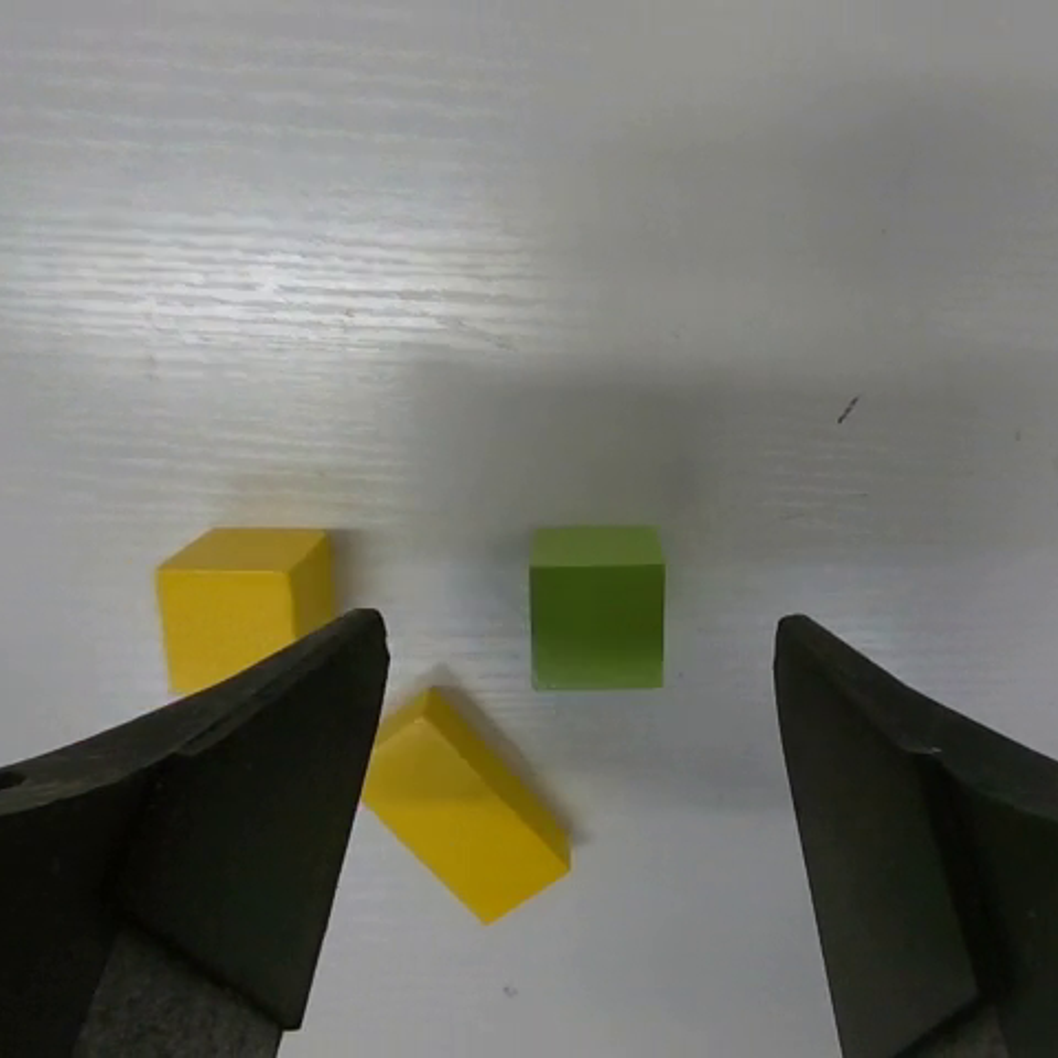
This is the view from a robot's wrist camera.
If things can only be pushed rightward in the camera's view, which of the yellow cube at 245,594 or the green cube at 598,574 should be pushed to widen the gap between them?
The green cube
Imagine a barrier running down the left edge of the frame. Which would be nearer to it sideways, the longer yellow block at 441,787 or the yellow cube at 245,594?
The yellow cube
